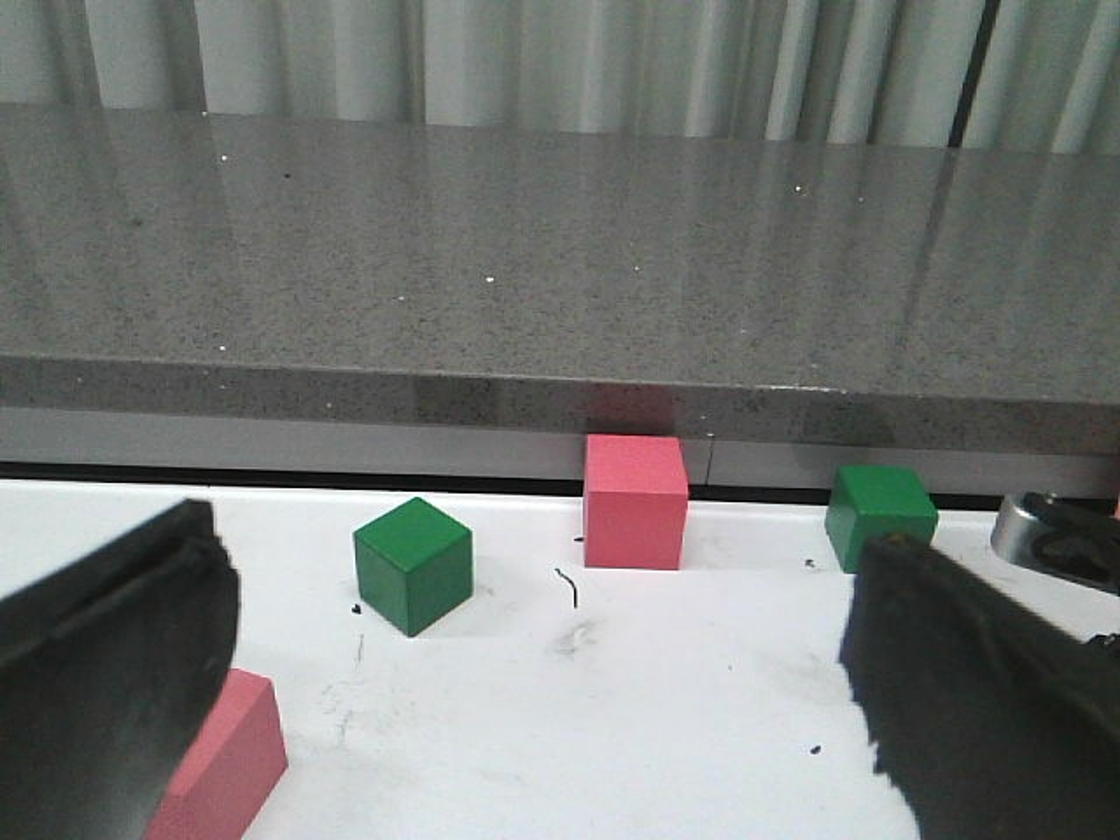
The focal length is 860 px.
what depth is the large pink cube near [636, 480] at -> around 0.512 m
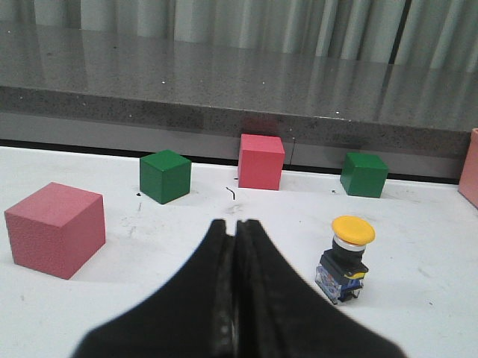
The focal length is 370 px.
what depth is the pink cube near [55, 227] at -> around 0.314 m
